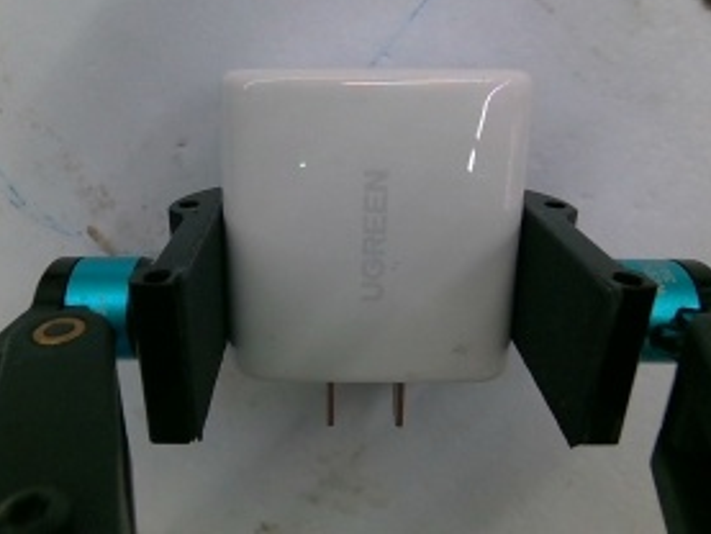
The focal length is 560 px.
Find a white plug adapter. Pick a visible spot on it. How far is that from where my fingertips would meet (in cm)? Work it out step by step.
Where the fingertips would meet: at (365, 236), depth ≈ 11.2 cm
White plug adapter: at (373, 157), depth ≈ 7.5 cm
Ahead = object depth − fingertip depth = 7.5 − 11.2 = -3.7 cm
Right of the fingertips ≈ -0.2 cm
Down from the fingertips ≈ -1.1 cm
Straight-line distance = √(ahead² + right² + down²) = √((-3.7)² + (-0.2)² + (-1.1)²) = 3.9 cm
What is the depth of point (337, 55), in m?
0.105
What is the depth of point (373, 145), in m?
0.075
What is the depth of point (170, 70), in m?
0.107
